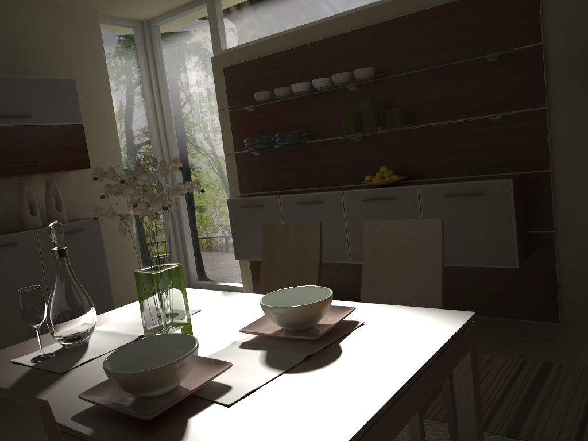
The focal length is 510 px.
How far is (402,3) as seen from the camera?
3751mm

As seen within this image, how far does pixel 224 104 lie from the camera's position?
16.3 feet

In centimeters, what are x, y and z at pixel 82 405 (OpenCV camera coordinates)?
(-52, 46, 126)

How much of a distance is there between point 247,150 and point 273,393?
3468 millimetres

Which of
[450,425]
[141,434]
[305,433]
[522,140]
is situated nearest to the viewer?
[305,433]

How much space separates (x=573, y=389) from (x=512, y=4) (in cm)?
236

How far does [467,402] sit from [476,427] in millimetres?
81

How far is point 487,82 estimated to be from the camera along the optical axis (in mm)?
3459

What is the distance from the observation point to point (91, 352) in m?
1.63

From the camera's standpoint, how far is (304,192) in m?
4.19

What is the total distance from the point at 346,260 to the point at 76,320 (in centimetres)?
257

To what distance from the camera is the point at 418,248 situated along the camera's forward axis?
210 cm

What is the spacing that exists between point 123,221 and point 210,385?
24.6 inches

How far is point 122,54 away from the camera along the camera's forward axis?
5.34 metres

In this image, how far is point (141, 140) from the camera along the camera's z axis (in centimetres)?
551

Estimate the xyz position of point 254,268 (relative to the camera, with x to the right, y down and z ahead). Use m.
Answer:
(-0.40, 0.48, 5.05)

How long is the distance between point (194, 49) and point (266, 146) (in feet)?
5.26

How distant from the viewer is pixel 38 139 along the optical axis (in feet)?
13.6

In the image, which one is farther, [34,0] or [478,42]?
[34,0]

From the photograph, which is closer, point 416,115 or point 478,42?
point 478,42

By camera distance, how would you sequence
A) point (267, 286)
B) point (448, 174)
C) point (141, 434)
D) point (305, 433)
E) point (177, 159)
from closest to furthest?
point (305, 433) → point (141, 434) → point (177, 159) → point (267, 286) → point (448, 174)

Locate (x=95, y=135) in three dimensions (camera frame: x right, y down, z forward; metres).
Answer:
(-1.93, -0.83, 4.95)

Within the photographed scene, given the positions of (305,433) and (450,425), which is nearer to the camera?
(305,433)
